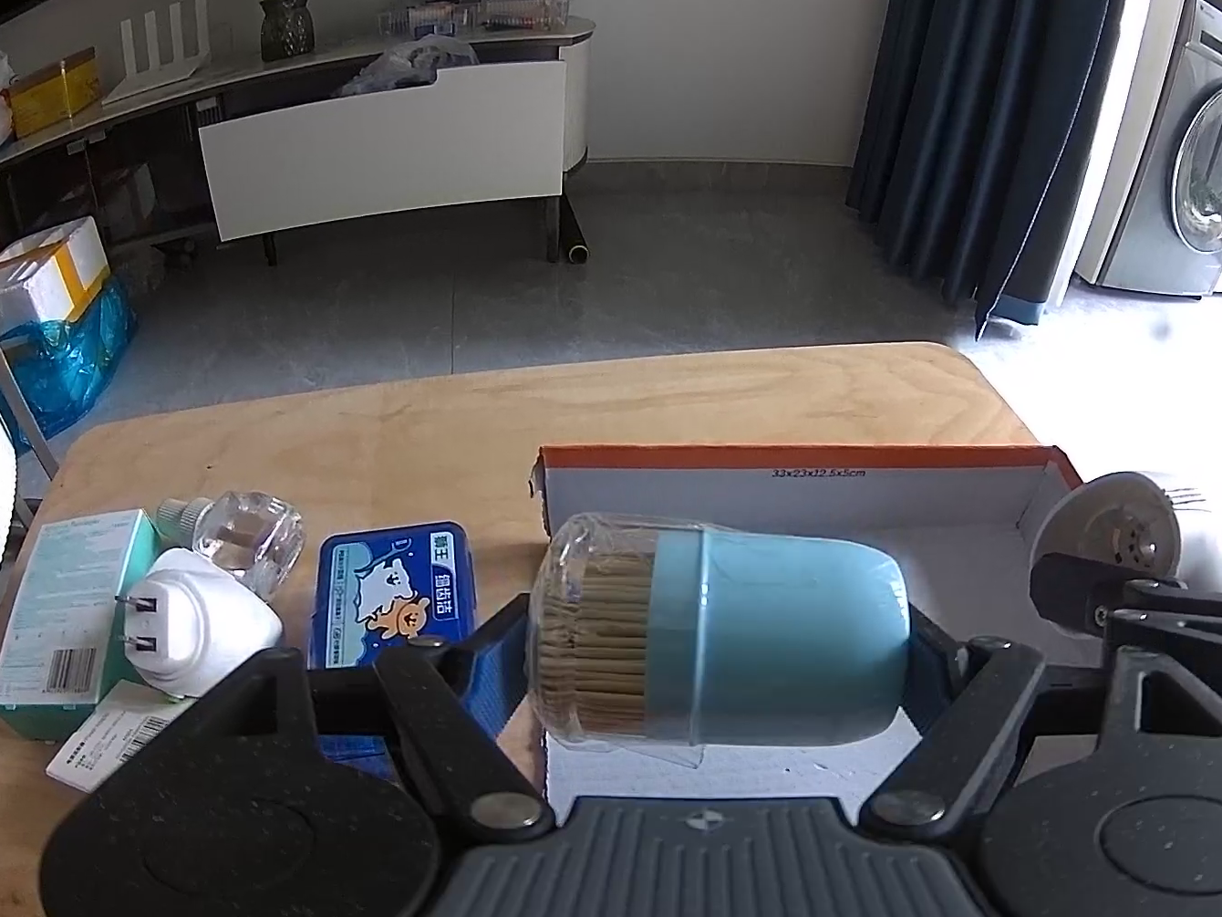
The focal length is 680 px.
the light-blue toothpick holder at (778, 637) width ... 4.0 cm
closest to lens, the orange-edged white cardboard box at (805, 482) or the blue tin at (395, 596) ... the blue tin
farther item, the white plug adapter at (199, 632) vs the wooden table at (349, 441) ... the wooden table
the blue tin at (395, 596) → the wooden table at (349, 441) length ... 13.3 cm
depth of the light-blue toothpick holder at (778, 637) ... 11.1 cm
